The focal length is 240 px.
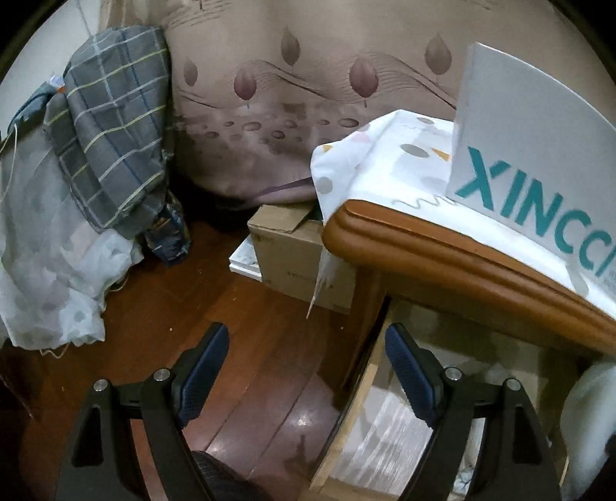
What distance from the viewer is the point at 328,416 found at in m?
0.444

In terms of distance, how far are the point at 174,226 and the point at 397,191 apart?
2.472 ft

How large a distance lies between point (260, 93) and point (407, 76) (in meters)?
0.328

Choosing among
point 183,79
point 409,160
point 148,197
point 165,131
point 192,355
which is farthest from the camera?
point 165,131

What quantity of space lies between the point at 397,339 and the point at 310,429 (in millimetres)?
467

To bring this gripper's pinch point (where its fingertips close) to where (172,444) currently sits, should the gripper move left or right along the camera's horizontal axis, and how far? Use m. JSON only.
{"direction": "left", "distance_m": 0.036}

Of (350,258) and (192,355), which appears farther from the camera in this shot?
(350,258)

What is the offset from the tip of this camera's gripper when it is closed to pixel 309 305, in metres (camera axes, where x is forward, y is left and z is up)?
(0.524, -0.008, -0.084)

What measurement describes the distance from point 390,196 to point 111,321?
90.8 cm

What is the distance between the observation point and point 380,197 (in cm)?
14.0

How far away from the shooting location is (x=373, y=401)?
0.247 m

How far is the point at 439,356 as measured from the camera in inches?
10.89

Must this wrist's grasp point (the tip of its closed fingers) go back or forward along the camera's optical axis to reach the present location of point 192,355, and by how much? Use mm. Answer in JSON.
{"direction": "back", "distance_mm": 48}

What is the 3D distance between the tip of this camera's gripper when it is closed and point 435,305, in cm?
11.4

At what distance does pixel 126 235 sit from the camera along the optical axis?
63.2cm

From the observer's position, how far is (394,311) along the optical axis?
264mm

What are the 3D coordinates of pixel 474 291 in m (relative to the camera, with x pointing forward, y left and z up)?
(0.113, -0.098, -0.017)

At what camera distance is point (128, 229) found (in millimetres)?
613

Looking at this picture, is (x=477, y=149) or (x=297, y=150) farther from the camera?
(x=297, y=150)

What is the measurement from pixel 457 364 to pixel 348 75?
533mm

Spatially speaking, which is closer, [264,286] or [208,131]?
[208,131]

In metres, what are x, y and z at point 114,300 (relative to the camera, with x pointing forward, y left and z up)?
(0.668, 0.727, -0.144)

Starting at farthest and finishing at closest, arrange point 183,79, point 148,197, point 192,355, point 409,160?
point 148,197 > point 183,79 > point 409,160 > point 192,355

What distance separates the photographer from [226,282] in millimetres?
722

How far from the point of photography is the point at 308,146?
0.504 metres

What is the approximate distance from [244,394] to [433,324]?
0.435 meters

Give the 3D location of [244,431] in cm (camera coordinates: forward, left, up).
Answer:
(41.9, 13.9, -37.8)
